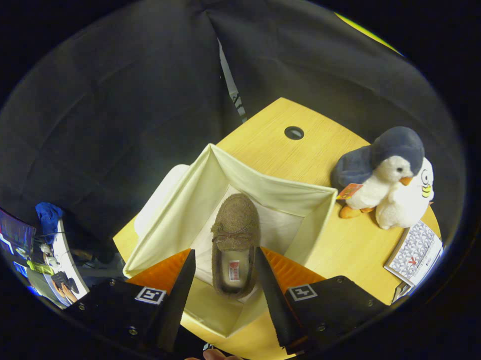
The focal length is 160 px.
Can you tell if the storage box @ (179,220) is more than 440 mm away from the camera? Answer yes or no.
No.

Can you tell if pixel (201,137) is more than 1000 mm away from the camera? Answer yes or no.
No.

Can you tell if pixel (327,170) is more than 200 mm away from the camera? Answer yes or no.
Yes.

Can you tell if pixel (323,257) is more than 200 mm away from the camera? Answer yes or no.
Yes.

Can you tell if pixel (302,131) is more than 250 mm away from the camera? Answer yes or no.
Yes.

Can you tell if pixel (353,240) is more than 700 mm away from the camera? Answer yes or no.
No.

